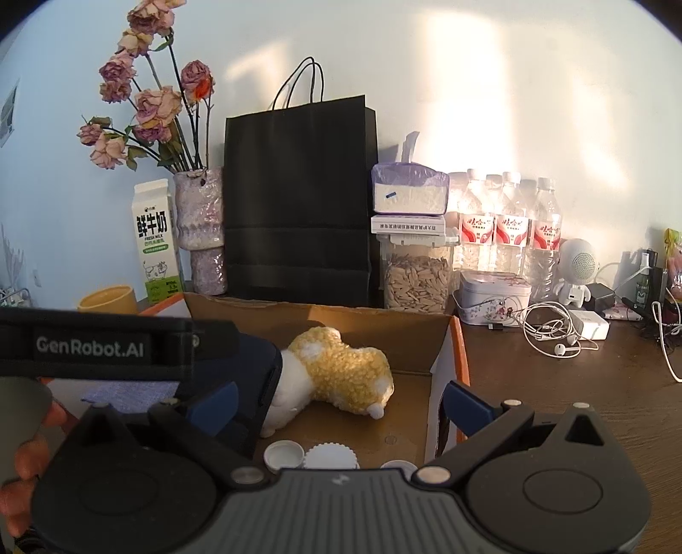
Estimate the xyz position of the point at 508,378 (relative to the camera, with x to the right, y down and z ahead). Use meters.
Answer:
(0.184, 0.078, 0.310)

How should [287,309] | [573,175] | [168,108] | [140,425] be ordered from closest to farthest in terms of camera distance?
[140,425] < [287,309] < [168,108] < [573,175]

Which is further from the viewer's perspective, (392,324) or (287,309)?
(287,309)

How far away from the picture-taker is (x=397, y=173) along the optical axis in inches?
15.38

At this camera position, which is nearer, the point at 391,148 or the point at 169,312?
the point at 169,312

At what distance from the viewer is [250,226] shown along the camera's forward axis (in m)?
0.504

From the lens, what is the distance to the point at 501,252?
47.5cm

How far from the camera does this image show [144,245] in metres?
0.492

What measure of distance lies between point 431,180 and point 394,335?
0.220 metres

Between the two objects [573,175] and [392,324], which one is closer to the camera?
[392,324]

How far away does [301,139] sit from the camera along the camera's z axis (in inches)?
17.10

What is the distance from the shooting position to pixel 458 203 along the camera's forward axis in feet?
1.570

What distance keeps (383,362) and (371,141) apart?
13.11 inches

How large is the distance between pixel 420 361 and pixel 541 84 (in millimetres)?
534

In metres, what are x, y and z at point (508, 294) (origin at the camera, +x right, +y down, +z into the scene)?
(0.239, -0.019, 0.412)

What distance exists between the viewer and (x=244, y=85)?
1.672 feet

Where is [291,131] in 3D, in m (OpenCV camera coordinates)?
(-0.078, -0.274, 0.436)

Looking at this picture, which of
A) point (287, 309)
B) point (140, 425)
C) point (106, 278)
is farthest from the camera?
point (106, 278)

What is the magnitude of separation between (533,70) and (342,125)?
0.379 meters

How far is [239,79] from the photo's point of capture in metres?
0.505

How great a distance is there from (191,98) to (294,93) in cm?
20.5

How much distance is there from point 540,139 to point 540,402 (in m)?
0.446

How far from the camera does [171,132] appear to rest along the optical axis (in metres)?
0.415
